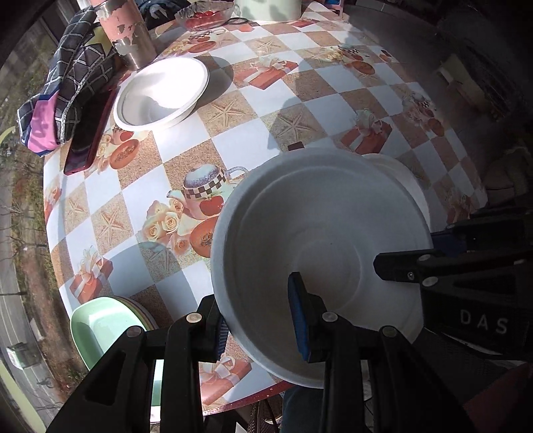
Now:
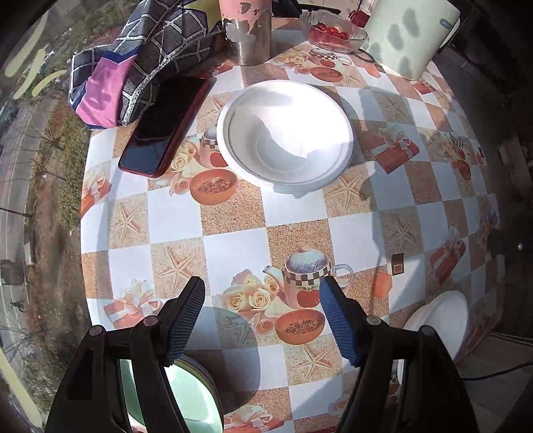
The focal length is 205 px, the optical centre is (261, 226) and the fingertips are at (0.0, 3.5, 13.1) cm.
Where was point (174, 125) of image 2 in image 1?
[95, 128]
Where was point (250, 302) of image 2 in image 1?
[164, 227]
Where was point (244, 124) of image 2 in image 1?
[136, 103]
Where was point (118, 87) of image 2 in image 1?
[51, 116]
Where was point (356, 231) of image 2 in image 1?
[241, 139]
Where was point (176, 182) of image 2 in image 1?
[101, 163]
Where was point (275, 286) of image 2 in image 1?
[179, 205]
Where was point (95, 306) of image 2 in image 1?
[64, 292]
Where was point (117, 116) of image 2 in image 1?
[55, 136]
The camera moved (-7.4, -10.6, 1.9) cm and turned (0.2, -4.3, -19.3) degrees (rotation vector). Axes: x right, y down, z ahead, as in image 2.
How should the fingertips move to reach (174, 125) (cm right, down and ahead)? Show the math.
Same point in image 1: (95, 128)
Lens distortion: too large to triangulate
Estimated depth ~ 21.1 cm
Right of the camera ~ -10.7 cm
Down from the camera ~ -12.4 cm
Offset = (right, down, depth) - fingertips = (-10.7, -12.4, 21.1) - (0.0, 3.5, 13.1) = (-10.7, -15.9, 8.0) cm
Would the fingertips close on that exact spot? no
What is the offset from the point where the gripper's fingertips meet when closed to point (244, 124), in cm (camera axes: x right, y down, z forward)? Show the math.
Same point in image 1: (136, 103)
Lens distortion: too large to triangulate
Estimated depth ~ 21.1 cm
Right of the camera ~ -1.9 cm
Down from the camera ~ -11.6 cm
Offset = (right, down, depth) - fingertips = (-1.9, -11.6, 21.1) - (0.0, 3.5, 13.1) = (-1.9, -15.1, 8.0) cm
Would the fingertips close on that exact spot? no
